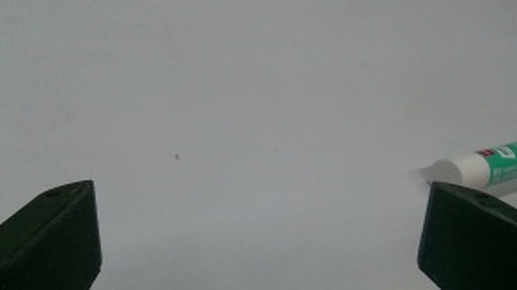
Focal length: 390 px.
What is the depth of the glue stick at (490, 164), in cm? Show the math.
Physical size ≈ 2.3 cm
Endpoints: (487, 148), (495, 182)
Size in the image = √((495 - 487)² + (182 - 148)²) = 35 px
Depth = focal length · physical size / size in the image = 390 · 2.3 / 35 = 25.6 cm
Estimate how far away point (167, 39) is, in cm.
31.2
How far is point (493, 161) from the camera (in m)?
0.249
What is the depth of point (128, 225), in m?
0.200
